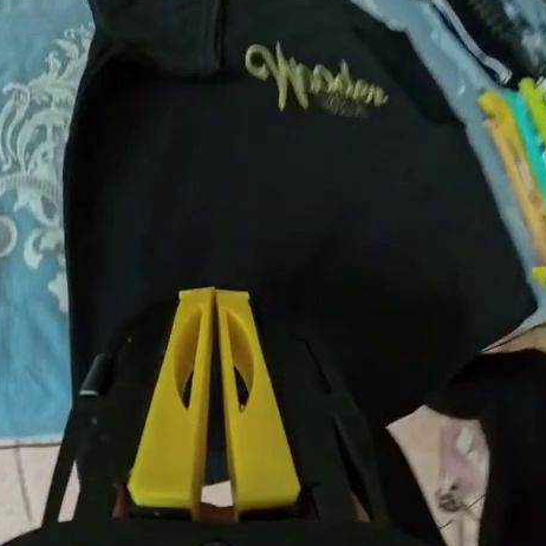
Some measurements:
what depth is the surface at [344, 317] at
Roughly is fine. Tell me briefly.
38 cm, roughly.

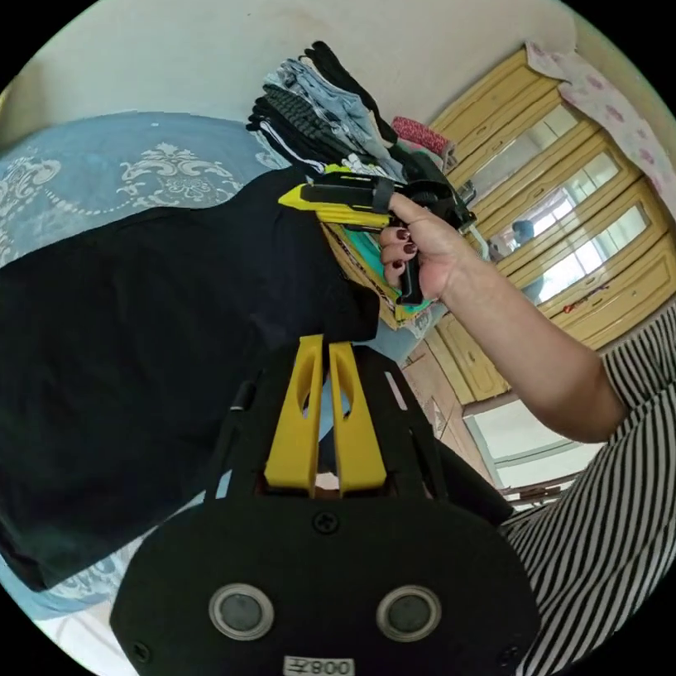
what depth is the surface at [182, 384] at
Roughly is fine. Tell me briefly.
27 cm, roughly.

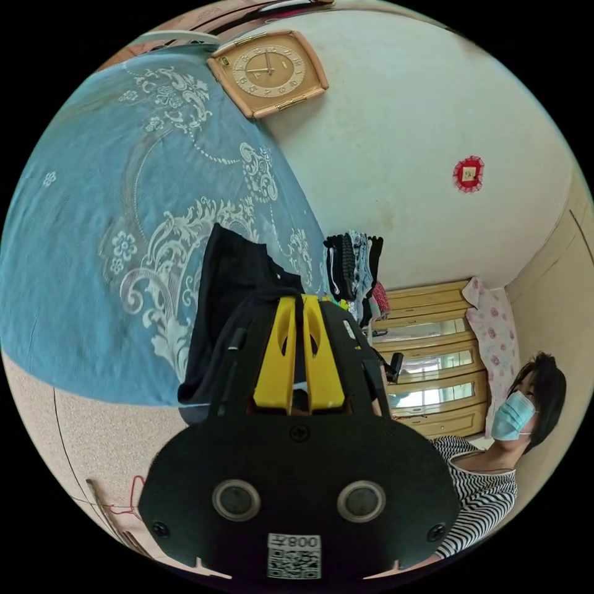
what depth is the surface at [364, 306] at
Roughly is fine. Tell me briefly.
194 cm, roughly.

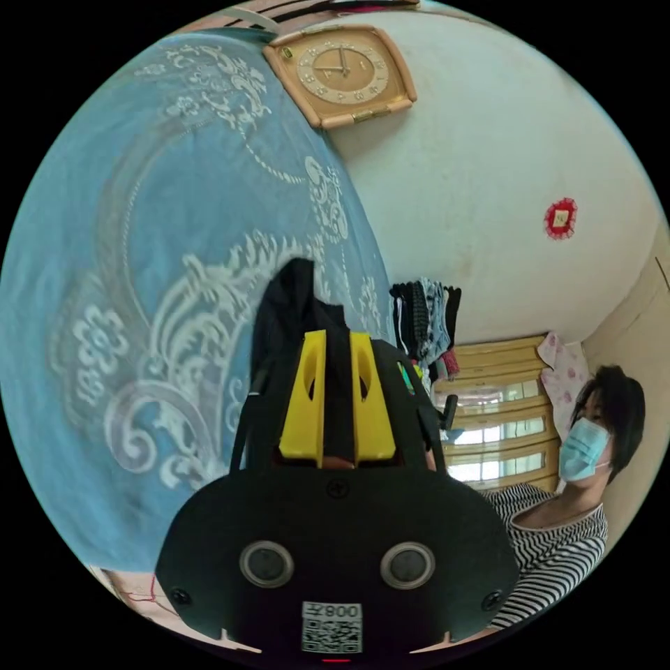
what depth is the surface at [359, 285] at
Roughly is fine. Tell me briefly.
74 cm, roughly.

